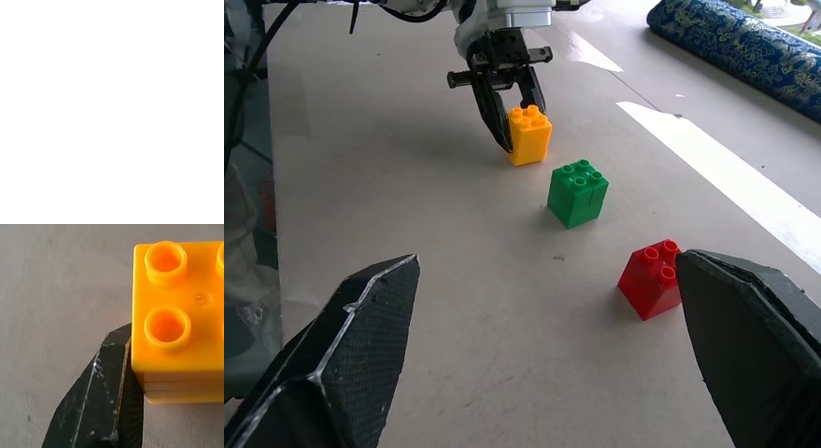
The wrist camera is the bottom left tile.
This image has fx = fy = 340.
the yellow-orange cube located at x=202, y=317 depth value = 74 millimeters
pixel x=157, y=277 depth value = 76 millimeters
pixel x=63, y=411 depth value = 68 millimeters
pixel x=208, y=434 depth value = 100 millimeters
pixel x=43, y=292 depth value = 128 millimeters
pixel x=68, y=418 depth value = 66 millimeters
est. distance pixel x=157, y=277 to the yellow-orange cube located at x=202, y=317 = 14 millimeters
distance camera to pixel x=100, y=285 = 125 millimeters
